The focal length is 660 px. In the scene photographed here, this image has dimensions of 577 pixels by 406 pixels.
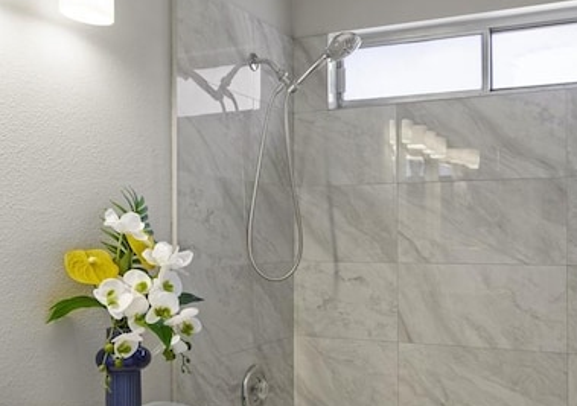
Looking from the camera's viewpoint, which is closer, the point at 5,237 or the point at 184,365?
the point at 5,237

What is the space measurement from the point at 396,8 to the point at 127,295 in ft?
5.49

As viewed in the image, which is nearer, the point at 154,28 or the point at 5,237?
the point at 5,237

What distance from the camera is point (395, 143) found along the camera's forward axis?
2.64 m

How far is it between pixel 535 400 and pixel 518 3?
1.48m

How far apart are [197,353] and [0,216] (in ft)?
2.78

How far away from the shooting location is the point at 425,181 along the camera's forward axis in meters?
2.57

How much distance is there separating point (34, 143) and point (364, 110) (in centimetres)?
140

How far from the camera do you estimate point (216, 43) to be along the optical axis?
2.38 metres

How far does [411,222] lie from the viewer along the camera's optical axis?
2.59 m

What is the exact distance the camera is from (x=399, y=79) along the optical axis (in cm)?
273

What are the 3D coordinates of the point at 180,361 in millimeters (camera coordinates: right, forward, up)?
(-346, 2125, -512)

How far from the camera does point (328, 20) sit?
2.80 meters

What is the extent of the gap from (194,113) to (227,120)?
0.63ft

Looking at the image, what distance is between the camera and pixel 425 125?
2588 millimetres

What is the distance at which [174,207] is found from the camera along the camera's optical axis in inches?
84.8

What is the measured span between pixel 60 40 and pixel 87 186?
0.38 metres

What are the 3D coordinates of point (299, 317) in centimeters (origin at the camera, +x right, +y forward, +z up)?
(5, 280, -49)

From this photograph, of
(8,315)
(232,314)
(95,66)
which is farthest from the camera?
(232,314)

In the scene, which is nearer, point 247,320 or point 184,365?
point 184,365

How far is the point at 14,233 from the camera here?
5.36 feet

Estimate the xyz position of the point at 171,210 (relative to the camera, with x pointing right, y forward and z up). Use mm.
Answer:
(-372, 2156, -28)

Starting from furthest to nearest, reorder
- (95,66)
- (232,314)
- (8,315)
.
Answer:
(232,314)
(95,66)
(8,315)
